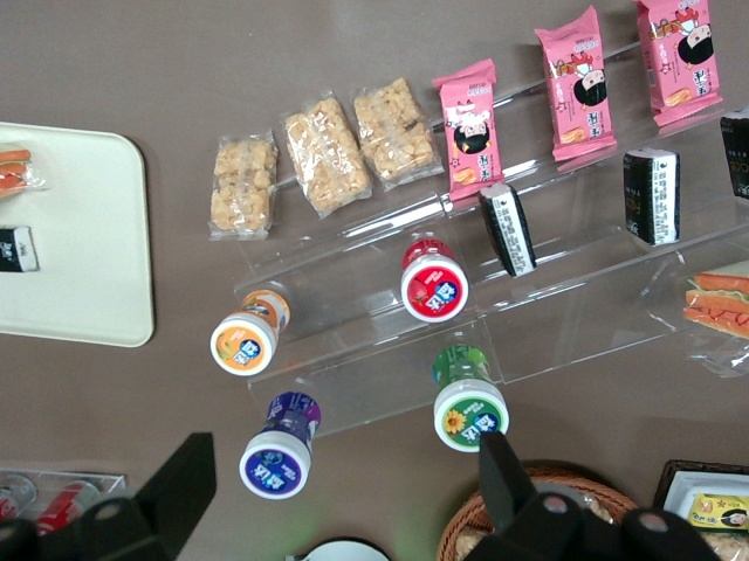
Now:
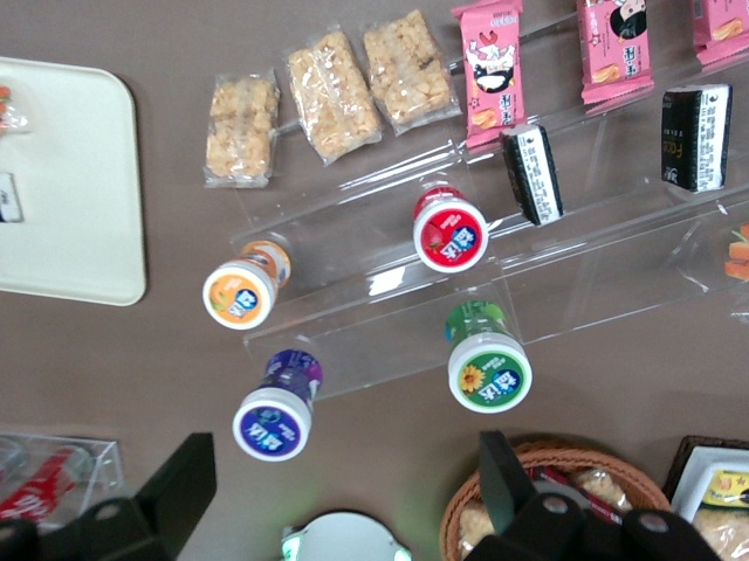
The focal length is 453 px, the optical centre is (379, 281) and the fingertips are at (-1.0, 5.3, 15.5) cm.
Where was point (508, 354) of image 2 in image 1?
[486, 399]
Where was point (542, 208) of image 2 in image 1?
[517, 261]
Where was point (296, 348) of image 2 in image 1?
[296, 391]
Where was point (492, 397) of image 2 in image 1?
[473, 438]
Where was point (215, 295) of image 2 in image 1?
[222, 345]
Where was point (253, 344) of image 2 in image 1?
[256, 387]
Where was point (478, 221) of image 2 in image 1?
[458, 276]
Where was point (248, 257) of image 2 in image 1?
[251, 308]
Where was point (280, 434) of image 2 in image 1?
[282, 474]
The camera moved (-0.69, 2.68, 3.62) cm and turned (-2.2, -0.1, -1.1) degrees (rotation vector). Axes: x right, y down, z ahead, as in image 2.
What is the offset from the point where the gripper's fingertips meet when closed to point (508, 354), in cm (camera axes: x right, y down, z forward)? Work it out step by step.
Match in image 1: (486, 399)
Lens distortion: small
Corrected for the turn = (486, 399) rotated by (2.2, 0.1, 1.1) degrees = (484, 383)
Shift in y = 383 − 354 = 29 px
Pixels from centre = 383 − 281 = 102 px
Depth = (focal length × move down − pixels from centre × move ahead) ÷ shift = (453 × 2.68 − 102 × 3.62) ÷ 29 = (1214.04 − 369.24) ÷ 29 = 844.8 ÷ 29 = 29.1 cm
Right of the camera = (x − centre x) × depth ÷ focal length = (508 − 379) × 29.1 ÷ 453 = 8.3 cm
Down from the camera = (y − centre y) × depth ÷ focal length = (354 − 281) × 29.1 ÷ 453 = 4.7 cm
Offset = (right, down, depth) − fingertips = (8.3, 4.7, 29.1) − (-1.0, 5.3, 15.5) = (9.3, -0.6, 13.6) cm
Between the fingers? no
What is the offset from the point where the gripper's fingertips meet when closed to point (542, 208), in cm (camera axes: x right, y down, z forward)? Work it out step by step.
Match in image 1: (517, 261)
Lens distortion: small
Corrected for the turn = (517, 261) rotated by (2.2, 0.1, 1.1) degrees = (519, 246)
Shift in y = 246 − 208 = 38 px
Pixels from centre = 246 − 281 = -35 px
Depth = (focal length × move down − pixels from centre × move ahead) ÷ shift = (453 × 2.68 − (-35) × 3.62) ÷ 38 = (1214.04 − (-126.7)) ÷ 38 = 1340.74 ÷ 38 = 35.3 cm
Right of the camera = (x − centre x) × depth ÷ focal length = (542 − 379) × 35.3 ÷ 453 = 12.7 cm
Down from the camera = (y − centre y) × depth ÷ focal length = (208 − 281) × 35.3 ÷ 453 = -5.7 cm
Offset = (right, down, depth) − fingertips = (12.7, -5.7, 35.3) − (-1.0, 5.3, 15.5) = (13.7, -11.0, 19.8) cm
Between the fingers? no
